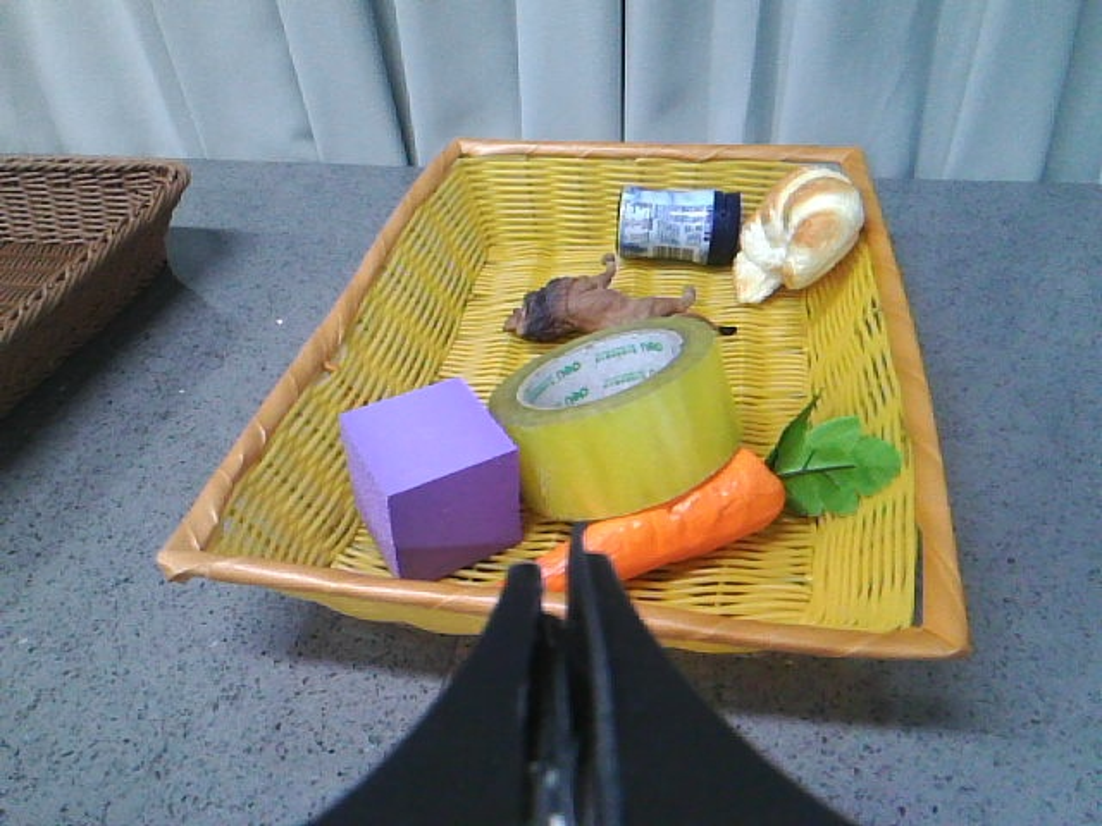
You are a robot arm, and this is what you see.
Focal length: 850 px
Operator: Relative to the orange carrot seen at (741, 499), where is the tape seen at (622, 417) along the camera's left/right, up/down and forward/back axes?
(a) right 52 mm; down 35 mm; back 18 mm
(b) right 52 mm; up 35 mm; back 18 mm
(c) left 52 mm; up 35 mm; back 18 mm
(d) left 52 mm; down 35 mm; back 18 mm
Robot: c
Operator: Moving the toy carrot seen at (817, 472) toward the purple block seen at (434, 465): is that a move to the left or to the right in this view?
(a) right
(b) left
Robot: b
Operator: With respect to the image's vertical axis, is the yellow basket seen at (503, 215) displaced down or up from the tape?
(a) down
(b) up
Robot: b
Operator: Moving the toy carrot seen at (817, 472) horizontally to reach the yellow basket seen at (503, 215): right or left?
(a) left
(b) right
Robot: a
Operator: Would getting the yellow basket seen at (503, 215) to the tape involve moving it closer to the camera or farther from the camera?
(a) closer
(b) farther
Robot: a
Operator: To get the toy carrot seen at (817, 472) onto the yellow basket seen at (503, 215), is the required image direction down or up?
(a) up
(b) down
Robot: a
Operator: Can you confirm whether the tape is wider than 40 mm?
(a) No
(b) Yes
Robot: b
